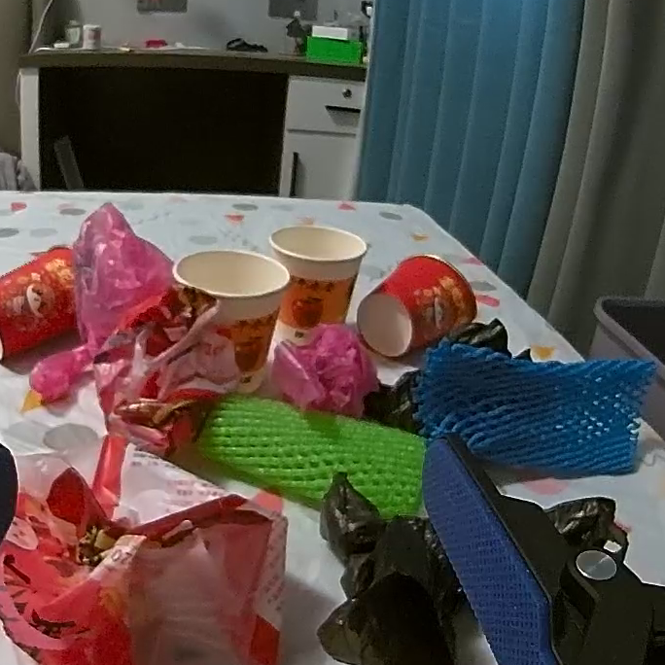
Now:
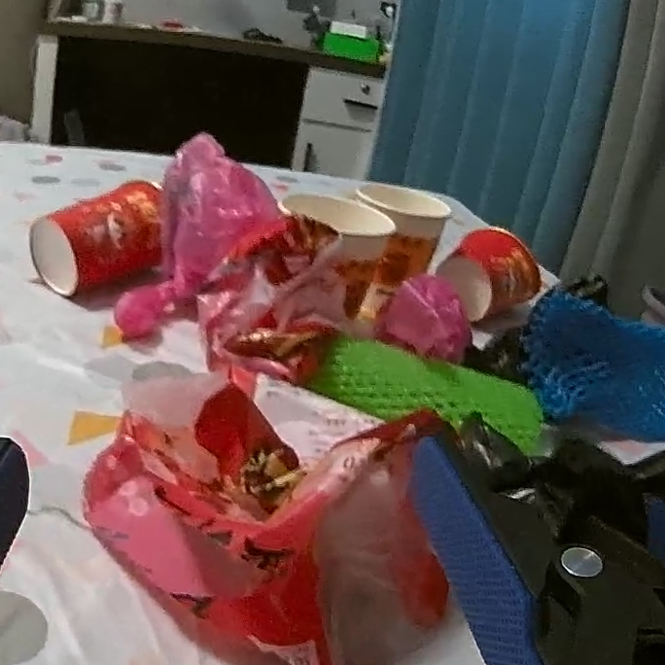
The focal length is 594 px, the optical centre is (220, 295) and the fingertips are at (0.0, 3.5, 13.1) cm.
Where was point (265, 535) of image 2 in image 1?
[48, 608]
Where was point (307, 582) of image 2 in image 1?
[118, 641]
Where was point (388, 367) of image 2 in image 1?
[265, 428]
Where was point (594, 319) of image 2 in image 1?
[490, 365]
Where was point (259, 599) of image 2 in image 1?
[75, 652]
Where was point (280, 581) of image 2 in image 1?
[90, 640]
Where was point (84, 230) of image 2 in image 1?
[4, 303]
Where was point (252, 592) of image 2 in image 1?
[67, 647]
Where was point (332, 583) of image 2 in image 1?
[150, 642]
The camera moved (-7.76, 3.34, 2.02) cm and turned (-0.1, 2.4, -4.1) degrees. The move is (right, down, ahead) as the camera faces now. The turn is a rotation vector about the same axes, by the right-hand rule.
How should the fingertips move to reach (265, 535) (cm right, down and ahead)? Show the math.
Same point in image 1: (48, 608)
Lens distortion: too large to triangulate
Depth by eye ≈ 13.8 cm
Right of the camera ≈ 1.1 cm
Down from the camera ≈ 5.9 cm
Offset = (right, down, depth) - fingertips = (1.1, 5.9, 13.8) - (0.0, 3.5, 13.1) = (1.1, 2.4, 0.7) cm
Would the fingertips close on that exact spot? no
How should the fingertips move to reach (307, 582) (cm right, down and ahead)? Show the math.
Same point in image 1: (118, 641)
Lens distortion: too large to triangulate
Depth by eye ≈ 16.0 cm
Right of the camera ≈ 2.6 cm
Down from the camera ≈ 8.5 cm
Offset = (right, down, depth) - fingertips = (2.6, 8.5, 16.0) - (0.0, 3.5, 13.1) = (2.6, 5.0, 2.9) cm
Would the fingertips close on that exact spot? no
